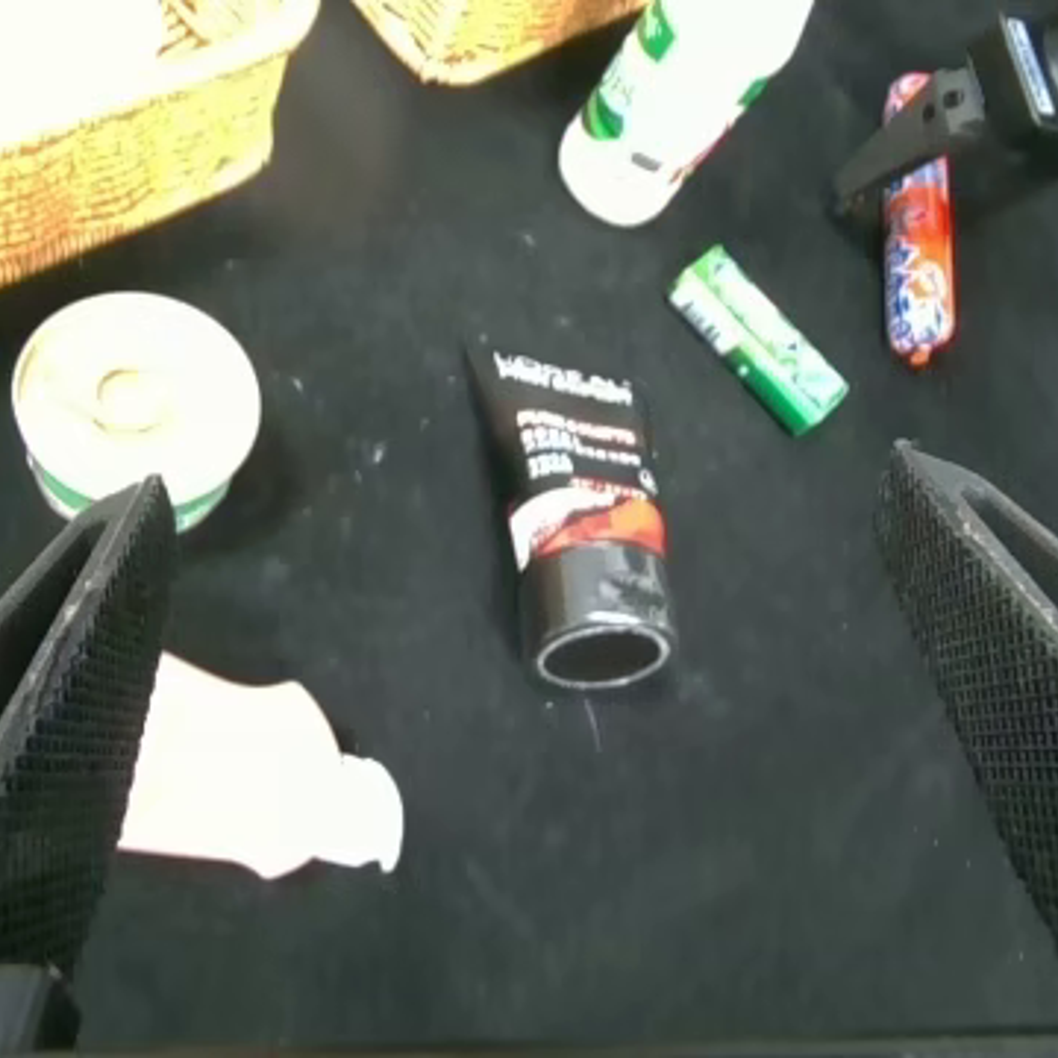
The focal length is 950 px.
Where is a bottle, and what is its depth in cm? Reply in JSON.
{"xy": [248, 794], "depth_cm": 24.3}
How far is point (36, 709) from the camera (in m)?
0.081
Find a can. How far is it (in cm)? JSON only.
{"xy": [136, 407], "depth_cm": 26.3}
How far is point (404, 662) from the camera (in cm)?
29.9
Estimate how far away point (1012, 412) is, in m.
0.445
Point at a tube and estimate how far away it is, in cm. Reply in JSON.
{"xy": [568, 427], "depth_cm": 32.3}
